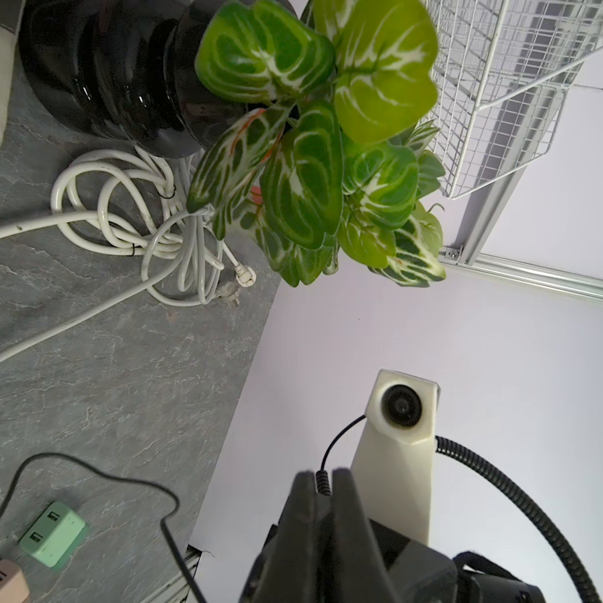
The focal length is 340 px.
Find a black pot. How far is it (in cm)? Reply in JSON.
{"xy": [106, 53], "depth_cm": 20.7}
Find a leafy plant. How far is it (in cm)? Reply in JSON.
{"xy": [264, 61], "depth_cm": 11.8}
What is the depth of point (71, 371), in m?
0.325
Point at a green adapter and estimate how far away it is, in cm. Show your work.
Location: (56, 532)
Edge pixels: (36, 520), (74, 550)
Span in pixels = √((74 − 36)² + (550 − 520)²) = 48 px
Actual span ≈ 4.7 cm
Distance = focal length × actual span / span in pixels = 340 × 4.7 / 48 = 33.3 cm
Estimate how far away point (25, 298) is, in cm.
27.1
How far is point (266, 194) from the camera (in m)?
0.155
